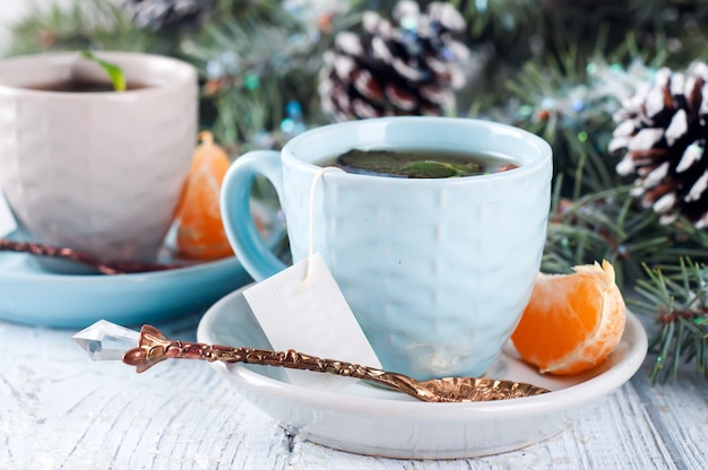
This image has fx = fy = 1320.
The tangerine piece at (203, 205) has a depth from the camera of 23 inches.
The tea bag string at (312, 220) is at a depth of 17 inches.
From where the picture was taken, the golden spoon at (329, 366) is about 17 inches away.
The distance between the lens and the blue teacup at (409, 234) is 17 inches.
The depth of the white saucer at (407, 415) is 16 inches.
